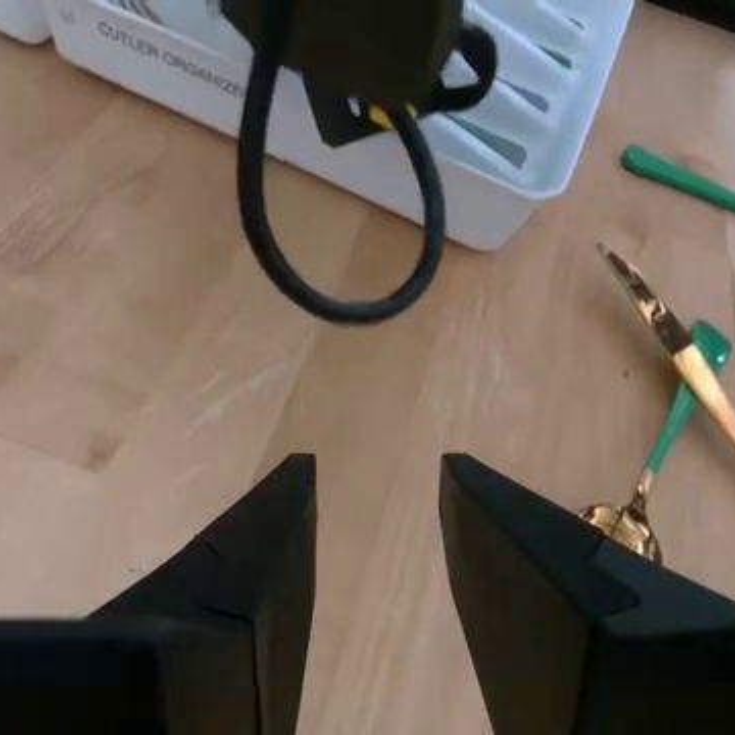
Sideways adjustment for the white organizer tray near [115, 41]? In centimetres, please. Answer in JSON. Use signs: + is left.
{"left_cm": 11.1}

how much further forward from the fingertips to the white organizer tray near [115, 41]
In centimetres, please. Answer in JSON.
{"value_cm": 25.7}

Please tell me if, in the camera image, the end effector must shift up or down to be aimed at the white organizer tray near [115, 41]. Answer in JSON.
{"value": "up"}

